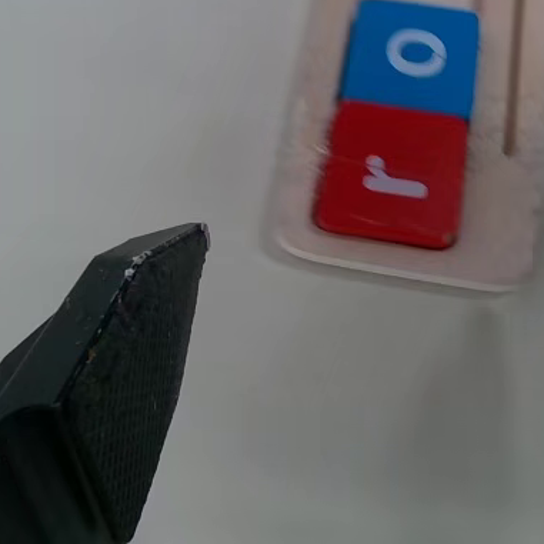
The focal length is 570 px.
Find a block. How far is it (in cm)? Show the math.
Location: (411, 52)
Edges: (348, 45), (476, 66)
Span in the image = √((476 - 348)² + (66 - 45)²) = 130 px
Actual span ≈ 3.2 cm
Depth = focal length × actual span / span in the image = 570 × 3.2 / 130 = 14.0 cm
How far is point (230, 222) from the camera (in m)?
0.122
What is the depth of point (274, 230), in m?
0.122
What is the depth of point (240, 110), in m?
0.132
